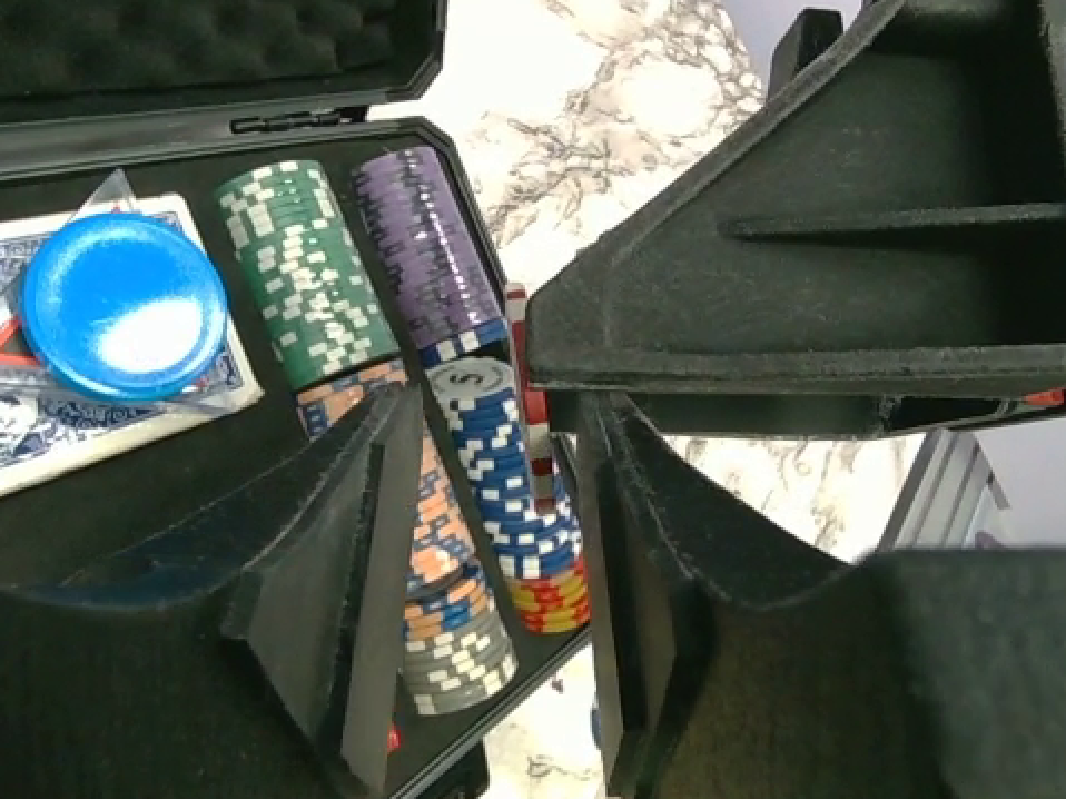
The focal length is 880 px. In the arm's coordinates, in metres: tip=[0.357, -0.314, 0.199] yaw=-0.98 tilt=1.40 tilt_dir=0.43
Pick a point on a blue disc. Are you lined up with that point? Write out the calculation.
Blue disc: at (121, 294)
Spot straight below the gripper: (497, 406)
Error right in the image ≈ -0.037 m
Error up in the image ≈ 0.048 m
Image right, in the arm's axes = (cos(yaw), sin(yaw)) = (cos(-0.98), sin(-0.98)) = (0.557, -0.830)
Image up, in the arm's axes = (-sin(yaw), cos(yaw)) = (0.830, 0.557)
Move = error right * image right + error up * image up = -0.037 * (0.557, -0.830) + 0.048 * (0.830, 0.557) = (0.019, 0.057) m
Goal = tip + move = (0.357, -0.314) + (0.019, 0.057) = (0.376, -0.257) m
Distance to move = sqrt(0.019^2 + 0.057^2) = 0.060 m
Lined up (within 0.02 m)? 0.060 >= 0.02, so no
